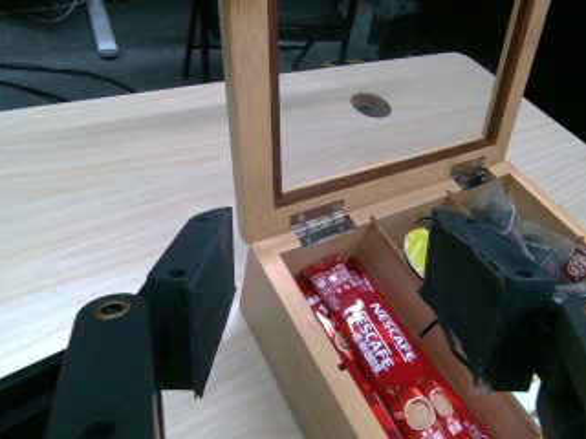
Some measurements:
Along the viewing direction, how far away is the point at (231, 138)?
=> 8 inches
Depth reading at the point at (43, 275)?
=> 10 inches
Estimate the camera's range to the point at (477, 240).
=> 3 inches
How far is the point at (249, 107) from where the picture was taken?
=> 7 inches
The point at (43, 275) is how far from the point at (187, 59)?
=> 51 inches
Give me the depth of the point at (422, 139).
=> 11 inches
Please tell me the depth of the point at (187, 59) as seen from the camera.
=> 55 inches
